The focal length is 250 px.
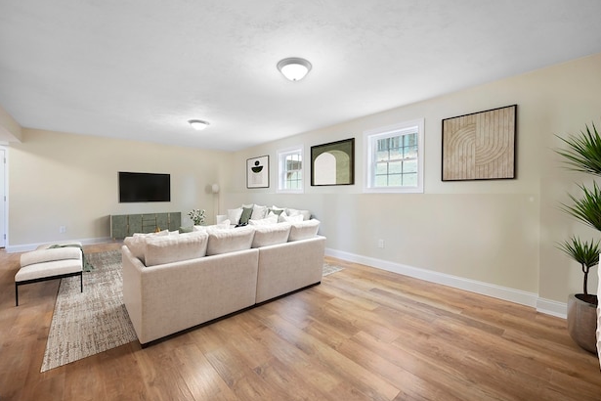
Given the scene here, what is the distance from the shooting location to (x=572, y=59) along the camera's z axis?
244cm

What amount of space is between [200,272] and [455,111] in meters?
3.53

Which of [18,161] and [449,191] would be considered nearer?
[449,191]

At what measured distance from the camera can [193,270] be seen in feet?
7.26

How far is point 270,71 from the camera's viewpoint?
2726 millimetres

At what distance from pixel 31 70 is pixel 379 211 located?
462cm

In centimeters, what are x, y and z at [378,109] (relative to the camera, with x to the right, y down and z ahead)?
(121, -141, 389)

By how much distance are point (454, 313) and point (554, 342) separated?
2.37 feet

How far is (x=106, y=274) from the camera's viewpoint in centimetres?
372

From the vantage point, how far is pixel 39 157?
528 centimetres

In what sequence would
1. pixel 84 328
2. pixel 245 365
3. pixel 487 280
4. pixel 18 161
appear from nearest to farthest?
1. pixel 245 365
2. pixel 84 328
3. pixel 487 280
4. pixel 18 161

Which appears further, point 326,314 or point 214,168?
point 214,168

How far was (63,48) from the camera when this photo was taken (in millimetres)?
2293

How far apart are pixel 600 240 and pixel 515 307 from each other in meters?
0.99

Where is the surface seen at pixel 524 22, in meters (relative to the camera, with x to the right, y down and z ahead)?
(1.71, -1.36, 1.90)

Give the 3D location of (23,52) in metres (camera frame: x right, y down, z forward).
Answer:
(-2.55, -1.37, 2.35)

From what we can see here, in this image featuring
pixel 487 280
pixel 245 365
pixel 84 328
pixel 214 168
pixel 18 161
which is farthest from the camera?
pixel 214 168

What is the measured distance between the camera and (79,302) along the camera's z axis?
9.09 ft

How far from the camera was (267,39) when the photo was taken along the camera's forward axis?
2.16 metres

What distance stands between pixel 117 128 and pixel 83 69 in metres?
2.87

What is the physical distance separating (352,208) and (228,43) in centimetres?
314

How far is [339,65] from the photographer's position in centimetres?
258
